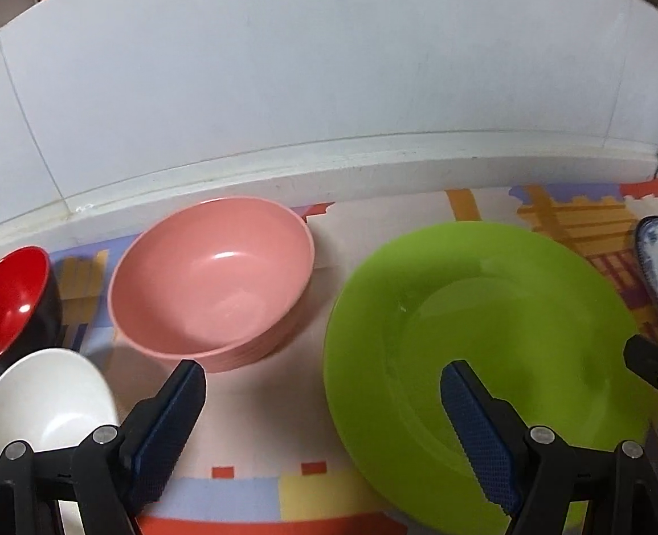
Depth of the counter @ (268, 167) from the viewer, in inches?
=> That's 11 in.
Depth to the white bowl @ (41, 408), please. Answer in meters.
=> Depth: 0.15 m.
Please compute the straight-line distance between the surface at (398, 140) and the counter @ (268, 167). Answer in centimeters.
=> roughly 11 cm
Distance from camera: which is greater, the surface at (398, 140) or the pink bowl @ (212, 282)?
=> Farther: the surface at (398, 140)
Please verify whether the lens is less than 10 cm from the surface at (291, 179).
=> Nope
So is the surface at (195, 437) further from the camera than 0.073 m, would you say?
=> Yep
